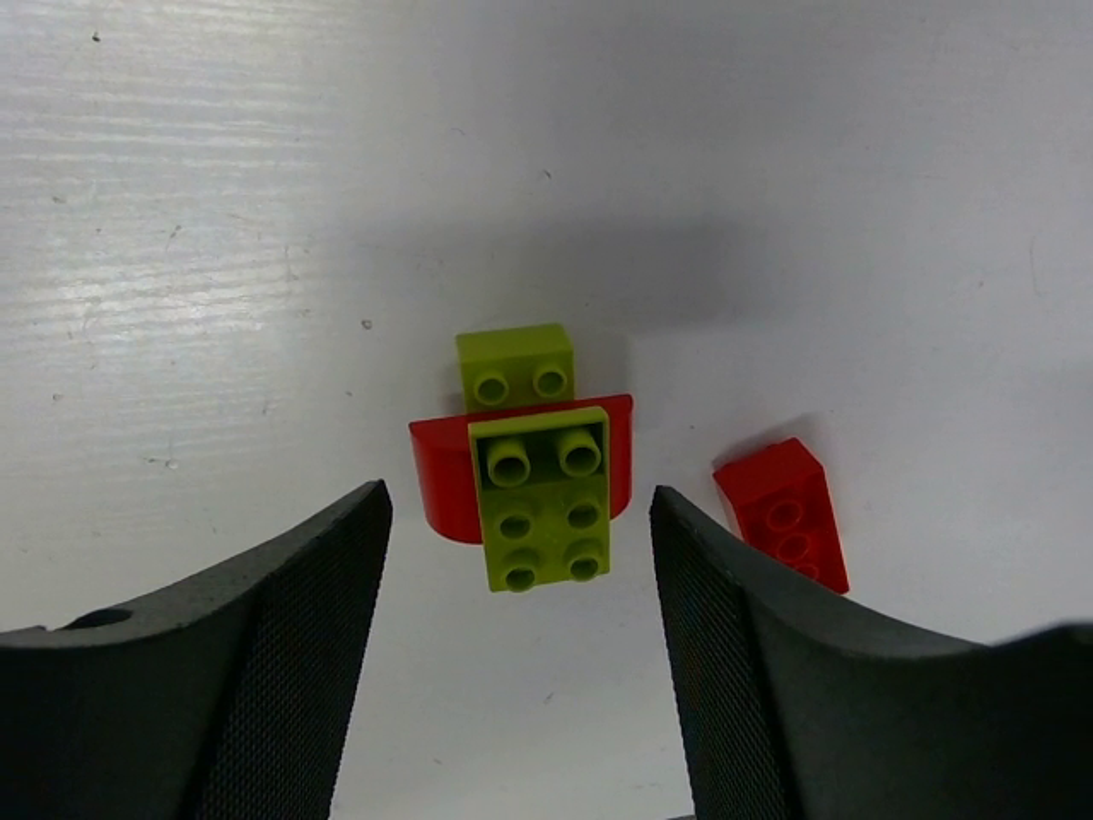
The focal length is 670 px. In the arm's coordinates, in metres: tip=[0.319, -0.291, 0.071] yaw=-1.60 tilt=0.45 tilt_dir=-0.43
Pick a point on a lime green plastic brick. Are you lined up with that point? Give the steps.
Lime green plastic brick: pixel (521, 366)
Spot straight below the gripper: (515, 484)
Error right in the image ≈ 0.007 m
Error up in the image ≈ 0.013 m
Image right, in the arm's axes = (cos(yaw), sin(yaw)) = (cos(-1.60), sin(-1.60)) = (-0.029, -1.000)
Image up, in the arm's axes = (-sin(yaw), cos(yaw)) = (1.000, -0.029)
Move = error right × image right + error up × image up = 0.007 × (-0.029, -1.000) + 0.013 × (1.000, -0.029) = (0.013, -0.007) m
Goal = tip + move = (0.319, -0.291) + (0.013, -0.007) = (0.332, -0.298) m
Length of the move = √(0.013² + (-0.007)²) = 0.015 m
Lined up (within 0.02 m)? 0.015 < 0.02, so yes
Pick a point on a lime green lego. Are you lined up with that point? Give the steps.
Lime green lego: pixel (540, 465)
Spot straight below the gripper: (515, 484)
Error right in the image ≈ 0.006 m
Error up in the image ≈ 0.004 m
Image right, in the arm's axes = (cos(yaw), sin(yaw)) = (cos(-1.60), sin(-1.60)) = (-0.029, -1.000)
Image up, in the arm's axes = (-sin(yaw), cos(yaw)) = (1.000, -0.029)
Move = error right × image right + error up × image up = 0.006 × (-0.029, -1.000) + 0.004 × (1.000, -0.029) = (0.004, -0.006) m
Goal = tip + move = (0.319, -0.291) + (0.004, -0.006) = (0.323, -0.297) m
Length of the move = √(0.004² + (-0.006)²) = 0.007 m
Lined up (within 0.02 m)? 0.007 < 0.02, so yes
